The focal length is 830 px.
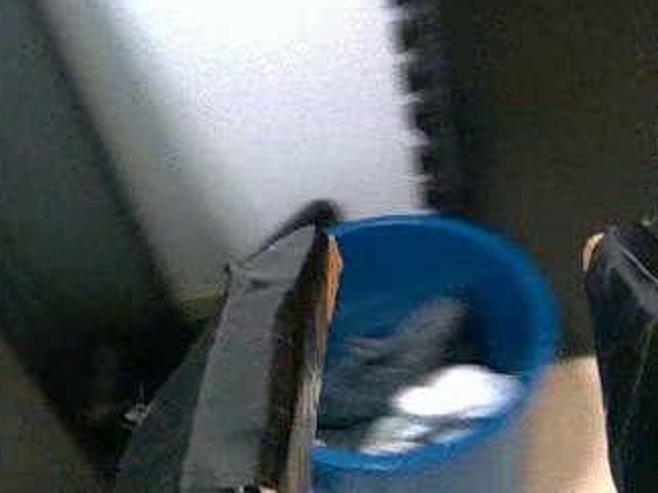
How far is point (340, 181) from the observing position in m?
0.938

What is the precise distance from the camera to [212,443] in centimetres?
6.9

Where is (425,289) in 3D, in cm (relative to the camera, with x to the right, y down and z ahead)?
(9.6, 4.1, 82.3)

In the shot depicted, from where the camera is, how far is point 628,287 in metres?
0.086

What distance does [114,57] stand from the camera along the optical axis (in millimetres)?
829

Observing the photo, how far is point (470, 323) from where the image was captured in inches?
32.20

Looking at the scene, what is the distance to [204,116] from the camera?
34.50 inches

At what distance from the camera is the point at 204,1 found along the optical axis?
789mm

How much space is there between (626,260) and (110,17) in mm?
783

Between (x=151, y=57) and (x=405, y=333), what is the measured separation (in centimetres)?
37.7

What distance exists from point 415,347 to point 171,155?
34.0 cm

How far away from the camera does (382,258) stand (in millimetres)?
812

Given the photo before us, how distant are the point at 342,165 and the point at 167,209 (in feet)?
0.688

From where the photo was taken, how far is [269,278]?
0.281 feet

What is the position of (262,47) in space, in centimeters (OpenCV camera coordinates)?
(-6.7, -20.3, 82.4)

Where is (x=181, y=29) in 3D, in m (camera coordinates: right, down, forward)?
(-0.146, -0.217, 0.809)

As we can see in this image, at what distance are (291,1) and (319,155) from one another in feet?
0.615
